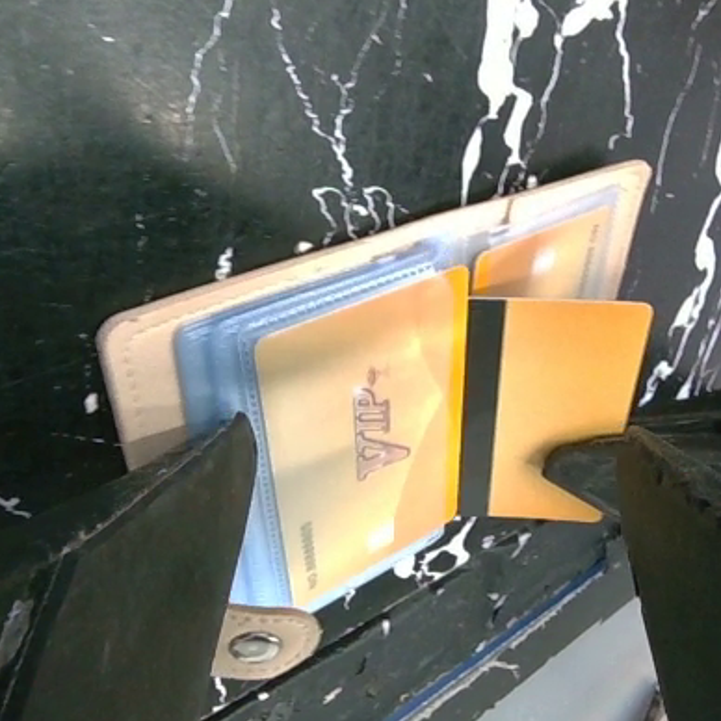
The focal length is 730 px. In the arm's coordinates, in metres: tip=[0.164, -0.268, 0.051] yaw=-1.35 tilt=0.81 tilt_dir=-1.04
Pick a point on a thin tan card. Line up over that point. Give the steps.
Thin tan card: at (361, 383)
Spot straight below the gripper: (353, 379)
Error right in the picture ≈ 0.003 m
Error up in the picture ≈ -0.002 m
Picture right, in the arm's axes = (cos(yaw), sin(yaw)) = (cos(-1.35), sin(-1.35)) = (0.219, -0.976)
Picture up, in the arm's axes = (-sin(yaw), cos(yaw)) = (0.976, 0.219)
Move = error right × picture right + error up × picture up = 0.003 × (0.219, -0.976) + (-0.002) × (0.976, 0.219) = (-0.001, -0.003) m
Goal = tip + move = (0.164, -0.268) + (-0.001, -0.003) = (0.163, -0.271) m
Distance to move = √((-0.001)² + (-0.003)²) = 0.003 m
Lined up before the move (within 0.02 m)? 0.003 < 0.02, so yes
